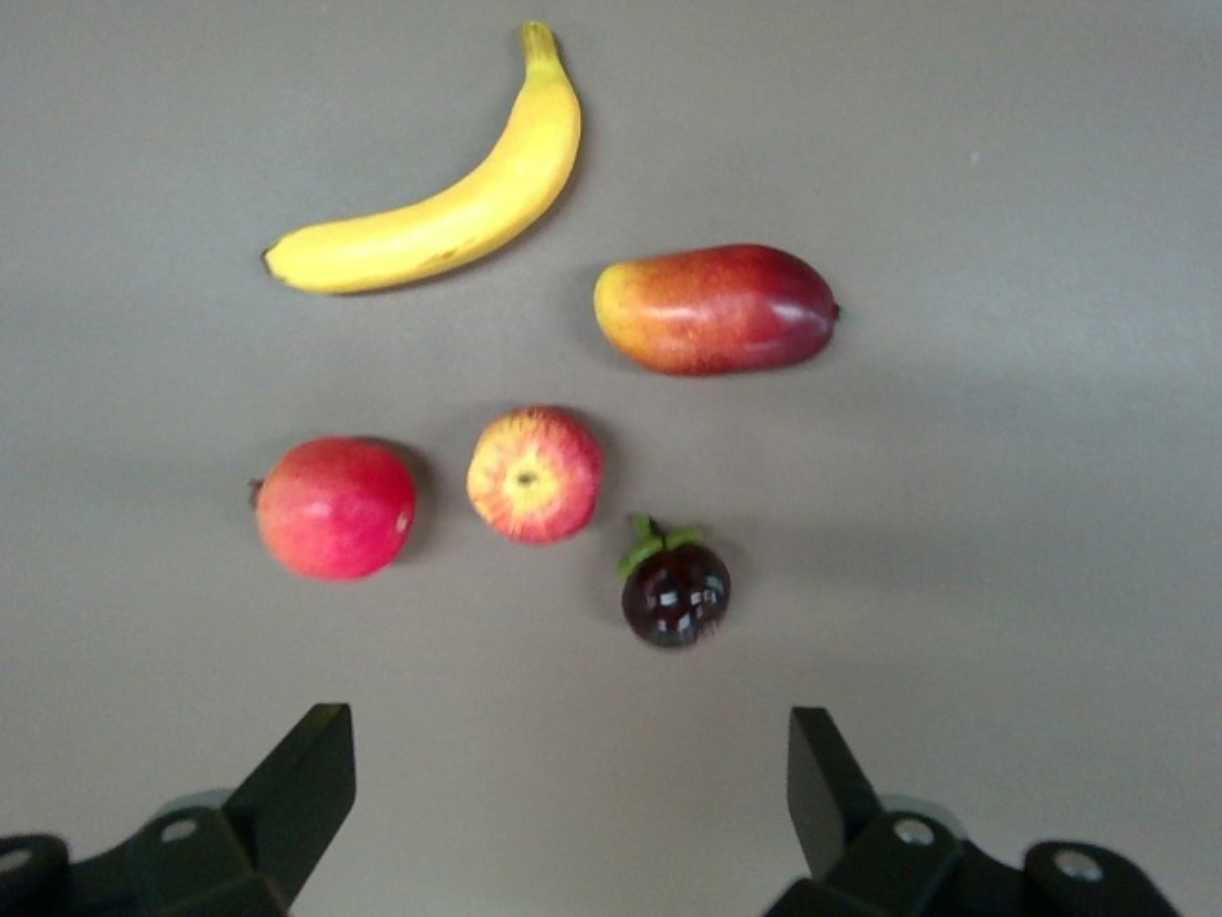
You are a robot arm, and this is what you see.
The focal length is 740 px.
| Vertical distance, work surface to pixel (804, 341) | 4.8 cm. |
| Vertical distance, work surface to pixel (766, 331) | 5.5 cm. |
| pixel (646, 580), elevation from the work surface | 4.7 cm. |
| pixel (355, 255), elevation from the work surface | 3.7 cm. |
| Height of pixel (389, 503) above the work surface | 5.3 cm. |
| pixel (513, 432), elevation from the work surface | 6.1 cm. |
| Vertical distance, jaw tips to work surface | 27.2 cm. |
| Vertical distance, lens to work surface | 42.1 cm. |
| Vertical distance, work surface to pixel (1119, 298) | 0.0 cm. |
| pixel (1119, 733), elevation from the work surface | 0.0 cm. |
